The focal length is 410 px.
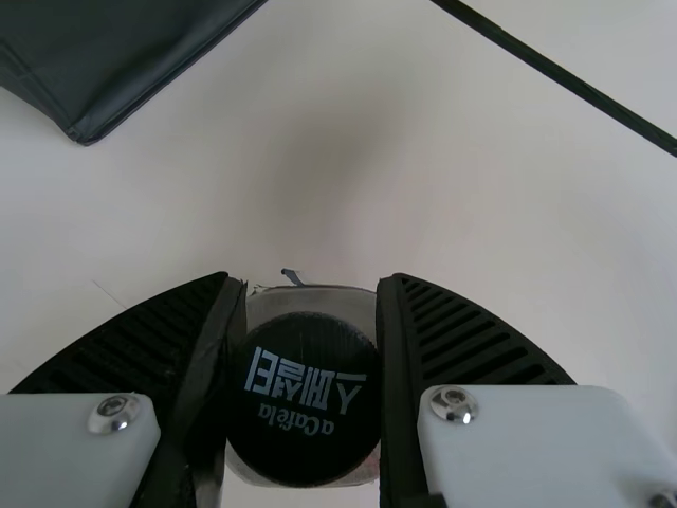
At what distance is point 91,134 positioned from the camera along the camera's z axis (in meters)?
0.277

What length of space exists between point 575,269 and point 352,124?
0.189 metres

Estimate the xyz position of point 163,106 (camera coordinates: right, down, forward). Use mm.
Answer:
(-125, -101, 292)

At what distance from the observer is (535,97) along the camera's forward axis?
32.6 cm

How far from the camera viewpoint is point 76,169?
273mm

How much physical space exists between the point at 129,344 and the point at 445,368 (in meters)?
0.068

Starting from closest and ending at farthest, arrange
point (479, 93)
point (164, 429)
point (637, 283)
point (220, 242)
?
point (164, 429), point (220, 242), point (637, 283), point (479, 93)

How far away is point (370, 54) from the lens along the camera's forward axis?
32.2cm

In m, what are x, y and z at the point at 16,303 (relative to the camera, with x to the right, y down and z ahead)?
(-0.194, 0.033, 0.245)

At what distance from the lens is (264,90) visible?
0.304m

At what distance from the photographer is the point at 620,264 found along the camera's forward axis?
11.49 inches

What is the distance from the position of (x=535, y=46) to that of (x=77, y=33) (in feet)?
1.099

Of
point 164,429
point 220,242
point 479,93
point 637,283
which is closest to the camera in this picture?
point 164,429

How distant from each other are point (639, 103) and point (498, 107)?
4.85 inches

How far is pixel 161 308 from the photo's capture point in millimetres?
102

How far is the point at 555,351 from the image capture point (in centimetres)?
26.9

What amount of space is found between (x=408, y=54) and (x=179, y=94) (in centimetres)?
17.8

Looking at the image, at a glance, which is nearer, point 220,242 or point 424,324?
point 424,324

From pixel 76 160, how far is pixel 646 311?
0.403 metres

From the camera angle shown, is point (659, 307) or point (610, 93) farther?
point (610, 93)

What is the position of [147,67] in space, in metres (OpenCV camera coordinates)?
(-0.133, -0.125, 0.284)

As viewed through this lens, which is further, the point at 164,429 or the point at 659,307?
the point at 659,307

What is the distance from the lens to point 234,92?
301 mm
